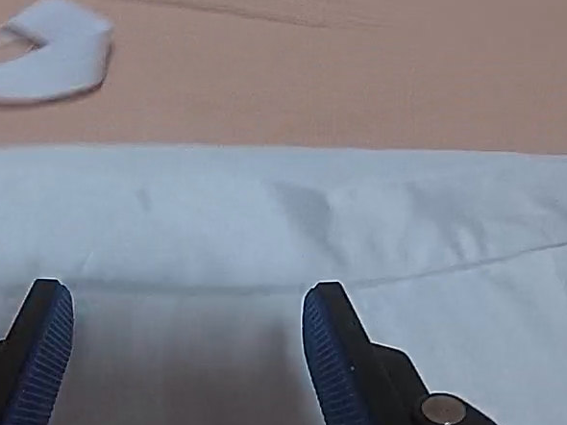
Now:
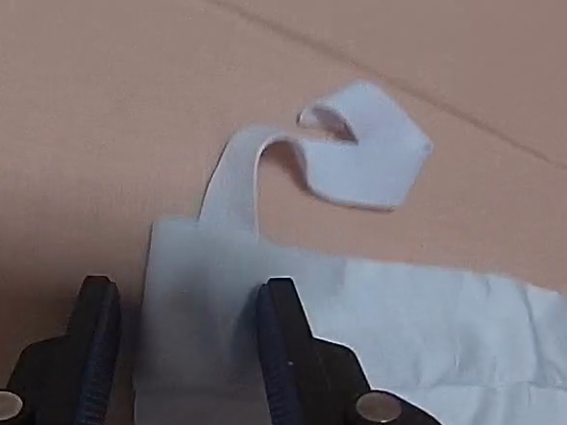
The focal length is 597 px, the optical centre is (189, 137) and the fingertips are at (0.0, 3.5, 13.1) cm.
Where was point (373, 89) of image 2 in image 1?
[57, 1]
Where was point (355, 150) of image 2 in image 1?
[37, 55]
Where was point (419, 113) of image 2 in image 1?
[115, 10]
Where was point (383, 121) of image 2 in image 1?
[67, 24]
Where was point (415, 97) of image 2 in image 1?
out of view
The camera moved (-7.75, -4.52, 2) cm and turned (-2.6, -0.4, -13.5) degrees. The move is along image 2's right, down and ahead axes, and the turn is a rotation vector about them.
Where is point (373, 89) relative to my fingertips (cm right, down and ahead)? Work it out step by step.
Same point in image 1: (57, 1)
Lens distortion: small
Corrected for the turn = (57, 1) rotated by (2.6, 0.4, 13.5) degrees = (99, -54)
Shift in x = 99 - 373 = -274 px
Pixels from centre = 99 - 189 = -90 px
Depth = (focal length * move right - pixels from centre * move ahead) / shift = (597 * (-7.75) - (-90) * 2) / (-274) = (-4626.75 - (-180)) / (-274) = -4446.75 / (-274) = 16.2 cm
Right of the camera ≈ 5.2 cm
Down from the camera ≈ -1.3 cm
Offset = (right, down, depth) - fingertips = (5.2, -1.3, 16.2) - (0.0, 3.5, 13.1) = (5.2, -4.8, 3.1) cm
Would closing now pinch that exact spot? no
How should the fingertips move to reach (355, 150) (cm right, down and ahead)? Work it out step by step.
Same point in image 1: (37, 55)
Lens distortion: small
Corrected for the turn = (37, 55) rotated by (2.6, 0.4, 13.5) degrees = (67, -5)
Shift in x = 67 - 355 = -288 px
Pixels from centre = 67 - 189 = -122 px
Depth = (focal length * move right - pixels from centre * move ahead) / shift = (597 * (-7.75) - (-122) * 2) / (-288) = (-4626.75 - (-244)) / (-288) = -4382.75 / (-288) = 15.2 cm
Right of the camera = (x - centre x) * depth / focal length = (355 - 189) * 15.2 / 597 = 4.2 cm
Down from the camera = (y - centre y) * depth / focal length = (150 - 137) * 15.2 / 597 = 0.3 cm
Offset = (right, down, depth) - fingertips = (4.2, 0.3, 15.2) - (0.0, 3.5, 13.1) = (4.2, -3.2, 2.1) cm
Would closing now pinch that exact spot? no
